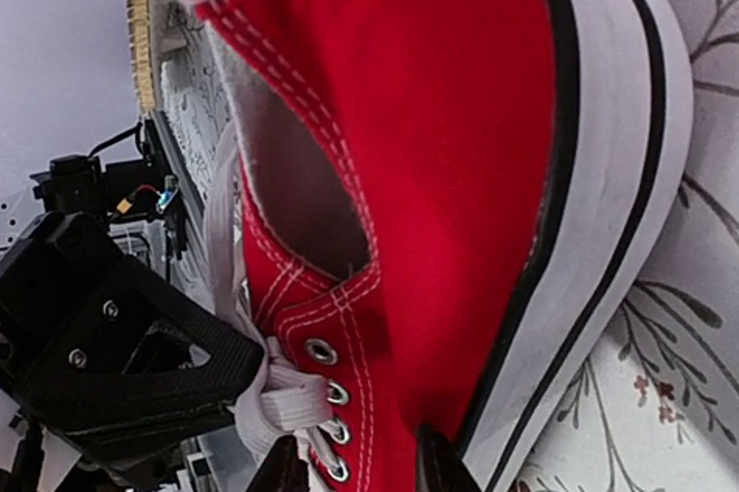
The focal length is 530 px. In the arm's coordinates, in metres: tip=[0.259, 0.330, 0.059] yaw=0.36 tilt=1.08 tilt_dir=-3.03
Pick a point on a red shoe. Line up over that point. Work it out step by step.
Red shoe: pixel (460, 86)
Spot straight below the gripper: (547, 371)
Error right in the picture ≈ 0.015 m, after correcting for the viewing angle (in raw pixels, the point is left of the landing spot)
Error up in the picture ≈ 0.069 m
Picture right, in the arm's axes = (cos(yaw), sin(yaw)) = (cos(0.36), sin(0.36)) = (0.936, 0.352)
Picture up, in the arm's axes = (-sin(yaw), cos(yaw)) = (-0.352, 0.936)
Move = error right × picture right + error up × picture up = 0.015 × (0.936, 0.352) + 0.069 × (-0.352, 0.936) = (-0.010, 0.070) m
New position = tip + move = (0.259, 0.330) + (-0.010, 0.070) = (0.249, 0.400) m
Length of the move = √((-0.010)² + 0.070²) = 0.071 m
Already lined up (within 0.02 m)? 0.071 ≥ 0.02, so no
